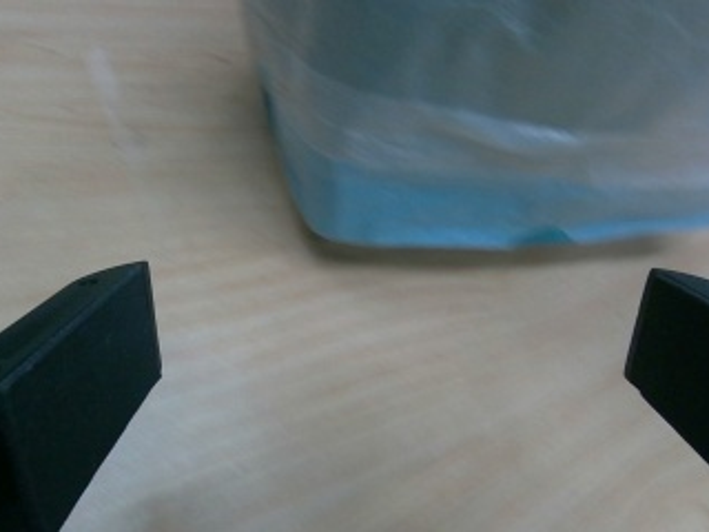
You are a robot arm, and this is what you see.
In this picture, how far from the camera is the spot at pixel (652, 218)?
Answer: 18.4 cm from the camera.
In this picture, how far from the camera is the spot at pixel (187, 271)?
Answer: 15.4 cm from the camera.
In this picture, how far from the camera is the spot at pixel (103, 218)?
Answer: 16.1 cm from the camera.
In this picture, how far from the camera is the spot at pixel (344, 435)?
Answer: 12.9 cm from the camera.
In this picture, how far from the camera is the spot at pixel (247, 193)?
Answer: 18.8 cm from the camera.
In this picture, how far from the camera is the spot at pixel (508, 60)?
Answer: 12.4 cm from the camera.
